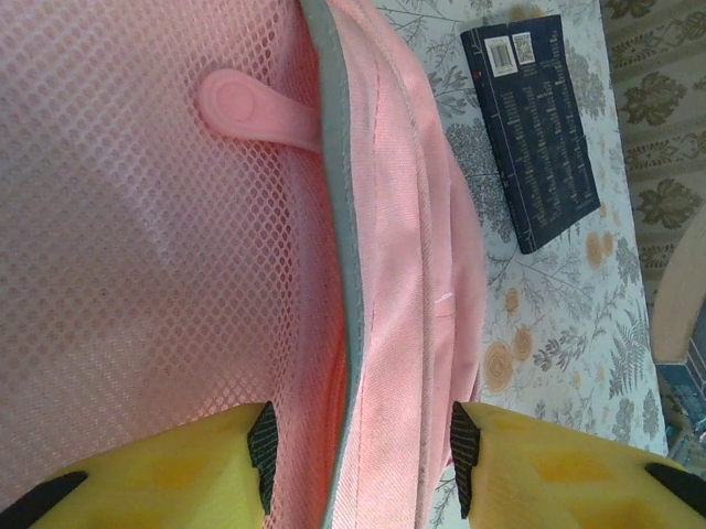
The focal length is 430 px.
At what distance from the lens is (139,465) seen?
6.7 centimetres

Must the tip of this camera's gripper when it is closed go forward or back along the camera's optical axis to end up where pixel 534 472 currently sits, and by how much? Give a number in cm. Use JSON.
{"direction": "back", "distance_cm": 2.7}

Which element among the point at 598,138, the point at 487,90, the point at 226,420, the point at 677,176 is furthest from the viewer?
the point at 677,176

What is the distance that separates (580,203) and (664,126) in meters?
0.276

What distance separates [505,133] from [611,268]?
0.250 meters

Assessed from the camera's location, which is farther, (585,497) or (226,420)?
(226,420)

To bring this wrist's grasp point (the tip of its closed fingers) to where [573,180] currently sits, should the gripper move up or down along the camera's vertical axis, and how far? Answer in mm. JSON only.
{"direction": "up", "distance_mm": 114}

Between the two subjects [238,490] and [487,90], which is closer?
[238,490]

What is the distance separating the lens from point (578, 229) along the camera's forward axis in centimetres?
44.1

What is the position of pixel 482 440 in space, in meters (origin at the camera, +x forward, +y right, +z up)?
(0.073, 0.022, -0.030)

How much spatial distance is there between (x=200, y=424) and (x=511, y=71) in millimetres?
367

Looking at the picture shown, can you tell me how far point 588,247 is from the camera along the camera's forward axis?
1.489 ft

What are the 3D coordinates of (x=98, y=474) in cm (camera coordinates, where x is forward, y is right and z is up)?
(6.3, -3.8, -3.1)

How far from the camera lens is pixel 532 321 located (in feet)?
1.214

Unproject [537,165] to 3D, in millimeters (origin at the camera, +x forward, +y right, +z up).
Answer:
(368, 155, 85)

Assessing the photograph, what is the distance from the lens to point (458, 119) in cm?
32.2

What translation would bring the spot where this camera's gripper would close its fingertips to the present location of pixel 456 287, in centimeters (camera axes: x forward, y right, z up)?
(10.3, 4.4, 2.4)

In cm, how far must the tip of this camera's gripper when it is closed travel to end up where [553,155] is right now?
36.1

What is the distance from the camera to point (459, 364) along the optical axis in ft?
0.659

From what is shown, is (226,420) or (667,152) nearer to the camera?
(226,420)

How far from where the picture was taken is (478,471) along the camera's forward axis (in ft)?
0.250

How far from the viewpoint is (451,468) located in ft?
0.956

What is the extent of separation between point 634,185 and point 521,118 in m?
0.352

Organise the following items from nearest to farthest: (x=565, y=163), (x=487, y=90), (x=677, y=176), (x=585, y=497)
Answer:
(x=585, y=497), (x=487, y=90), (x=565, y=163), (x=677, y=176)

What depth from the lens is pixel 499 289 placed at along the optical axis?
1.118 feet

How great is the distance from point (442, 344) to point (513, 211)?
203 mm

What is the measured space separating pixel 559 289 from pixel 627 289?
0.566 feet
